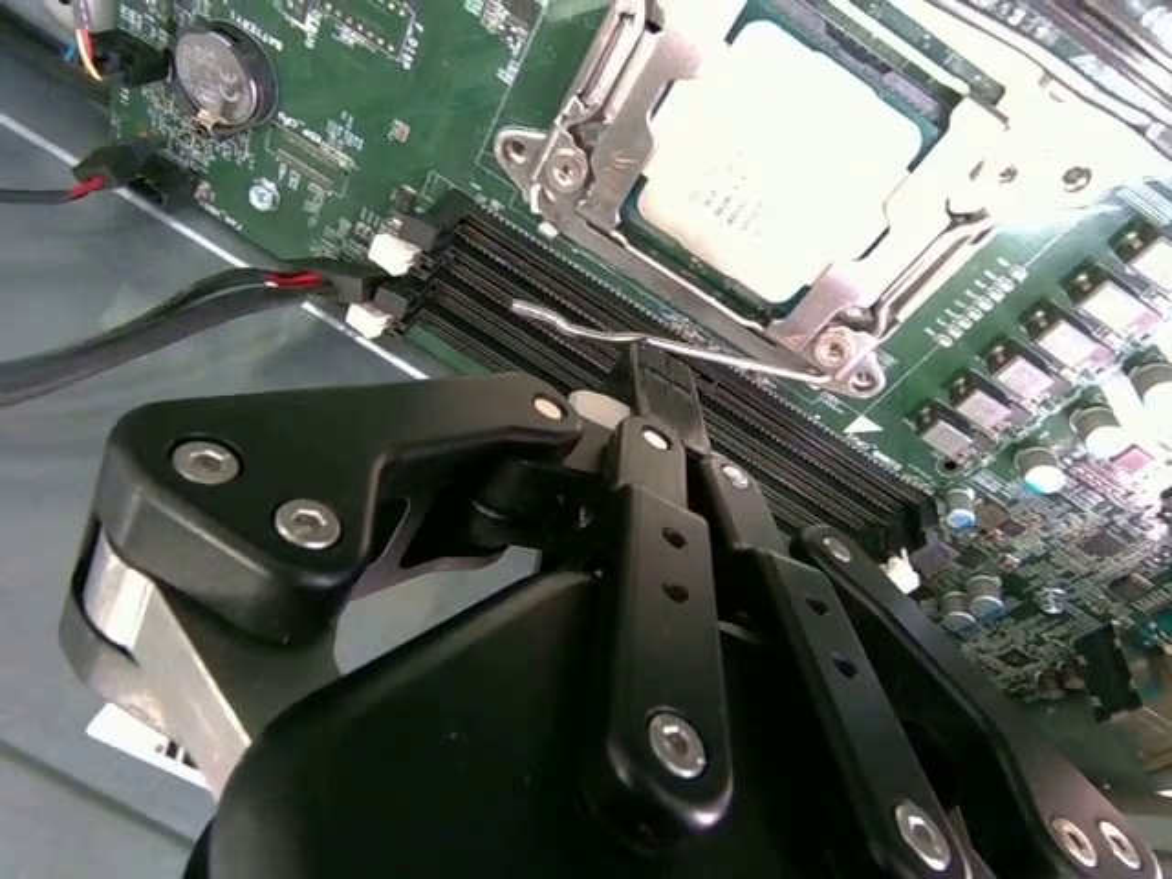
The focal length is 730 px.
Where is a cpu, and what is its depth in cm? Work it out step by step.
Position in the image: (788, 129)
Edge pixels: (676, 98), (878, 233)
Size in pixels = √((878 − 676)² + (233 − 98)²) = 243 px
Actual size ≈ 4.7 cm
Distance = focal length × actual size ÷ size in pixels = 730 × 4.7 ÷ 243 = 14.1 cm
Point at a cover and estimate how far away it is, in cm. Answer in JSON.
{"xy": [806, 303], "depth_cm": 15.2}
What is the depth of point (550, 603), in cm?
8.3
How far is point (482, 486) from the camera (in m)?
0.109
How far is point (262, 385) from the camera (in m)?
0.169
